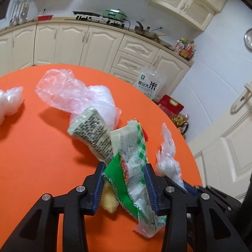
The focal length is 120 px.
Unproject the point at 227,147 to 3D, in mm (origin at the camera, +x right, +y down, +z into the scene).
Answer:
(457, 84, 409)

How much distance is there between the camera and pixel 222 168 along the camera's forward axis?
39.1cm

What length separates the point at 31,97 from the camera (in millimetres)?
178

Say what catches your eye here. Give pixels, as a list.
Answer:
- white door (240, 126)
- pink-clear plastic bag (69, 93)
- white plastic wad (1, 103)
- orange round table (17, 155)

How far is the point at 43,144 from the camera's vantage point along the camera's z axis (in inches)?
5.48

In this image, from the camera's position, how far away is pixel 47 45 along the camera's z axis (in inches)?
46.00

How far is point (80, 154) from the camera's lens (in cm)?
15.3

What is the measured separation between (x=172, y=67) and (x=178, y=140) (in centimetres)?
130.3

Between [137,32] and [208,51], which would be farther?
[137,32]

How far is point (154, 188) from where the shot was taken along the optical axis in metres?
0.084

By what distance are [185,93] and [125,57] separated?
30.39 inches

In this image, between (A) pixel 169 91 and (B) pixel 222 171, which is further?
(A) pixel 169 91

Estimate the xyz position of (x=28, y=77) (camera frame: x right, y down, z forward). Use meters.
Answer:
(-0.223, -0.118, 0.205)

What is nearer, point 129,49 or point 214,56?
point 214,56

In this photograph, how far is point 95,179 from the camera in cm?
8.7

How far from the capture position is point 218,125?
19.98 inches

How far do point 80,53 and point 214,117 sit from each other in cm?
155.9

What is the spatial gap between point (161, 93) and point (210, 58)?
2.567 feet
